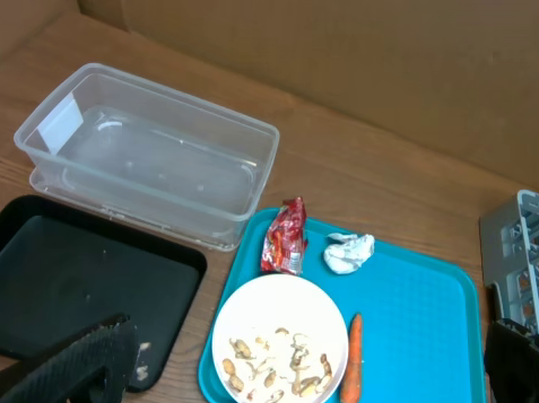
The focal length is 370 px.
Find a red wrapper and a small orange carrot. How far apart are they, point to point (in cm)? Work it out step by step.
Red wrapper: pixel (285, 243), depth ≈ 57.0 cm
Small orange carrot: pixel (355, 348), depth ≈ 51.6 cm
Gap in the image plane ≈ 17.6 cm
Depth gap = 57.0 - 51.6 = 5.4 cm
Total distance = sqrt(gap in the image plane^2 + depth gap^2) = sqrt(17.6^2 + 5.4^2) = 18.4 cm
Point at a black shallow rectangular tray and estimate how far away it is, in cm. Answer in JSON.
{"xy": [59, 269], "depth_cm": 47.7}
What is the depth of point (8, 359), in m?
0.413
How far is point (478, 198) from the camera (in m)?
0.789
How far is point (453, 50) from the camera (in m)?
0.647
